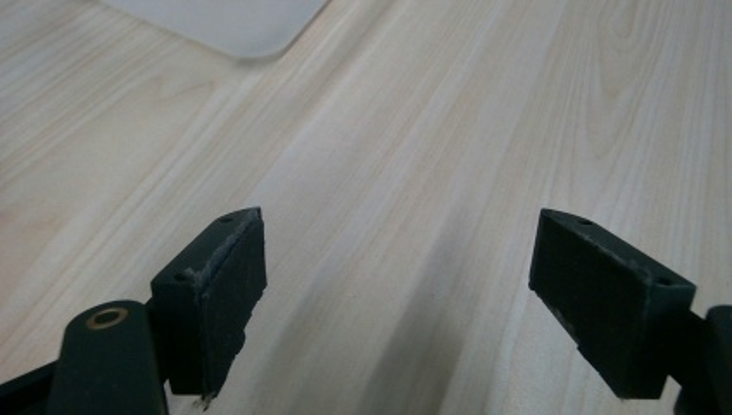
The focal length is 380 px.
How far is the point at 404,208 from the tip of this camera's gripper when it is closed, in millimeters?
35

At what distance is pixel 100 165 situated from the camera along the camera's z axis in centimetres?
14.4

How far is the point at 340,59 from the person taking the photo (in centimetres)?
18.2

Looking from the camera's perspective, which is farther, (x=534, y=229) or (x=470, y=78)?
(x=470, y=78)

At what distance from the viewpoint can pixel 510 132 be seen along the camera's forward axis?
0.558 feet

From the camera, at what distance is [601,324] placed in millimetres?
75

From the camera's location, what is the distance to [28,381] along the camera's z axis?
0.057m

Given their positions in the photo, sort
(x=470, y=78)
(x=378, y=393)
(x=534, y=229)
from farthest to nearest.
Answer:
(x=470, y=78) > (x=534, y=229) > (x=378, y=393)

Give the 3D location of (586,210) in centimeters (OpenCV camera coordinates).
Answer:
(9.1, 0.1, 15.4)

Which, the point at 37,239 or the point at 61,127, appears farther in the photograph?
the point at 61,127

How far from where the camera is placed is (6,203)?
0.134 meters

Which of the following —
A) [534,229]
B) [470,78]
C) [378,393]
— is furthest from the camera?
[470,78]

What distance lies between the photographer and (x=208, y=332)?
66 millimetres

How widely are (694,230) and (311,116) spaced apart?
168 mm

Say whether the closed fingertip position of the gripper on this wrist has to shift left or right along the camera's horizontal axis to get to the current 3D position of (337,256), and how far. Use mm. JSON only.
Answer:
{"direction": "left", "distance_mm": 20}

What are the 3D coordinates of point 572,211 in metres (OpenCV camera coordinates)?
(0.084, 0.002, 0.153)

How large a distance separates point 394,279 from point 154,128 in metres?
0.115

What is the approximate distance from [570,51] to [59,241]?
24.8 centimetres

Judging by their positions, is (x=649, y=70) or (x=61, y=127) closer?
(x=61, y=127)

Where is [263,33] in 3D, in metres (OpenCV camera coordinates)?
(-0.051, -0.085, 0.183)

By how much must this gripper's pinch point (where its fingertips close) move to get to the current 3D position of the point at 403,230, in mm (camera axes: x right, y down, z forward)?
(4, 1, 29)

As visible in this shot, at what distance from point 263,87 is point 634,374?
16.3 centimetres

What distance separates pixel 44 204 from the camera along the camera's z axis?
135mm

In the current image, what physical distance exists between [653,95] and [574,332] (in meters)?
0.170

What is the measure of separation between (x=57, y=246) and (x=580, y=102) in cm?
22.8

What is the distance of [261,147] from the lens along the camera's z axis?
0.506 feet

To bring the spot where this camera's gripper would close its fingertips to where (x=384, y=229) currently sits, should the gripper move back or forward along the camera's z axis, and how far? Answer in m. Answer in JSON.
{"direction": "forward", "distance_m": 0.028}
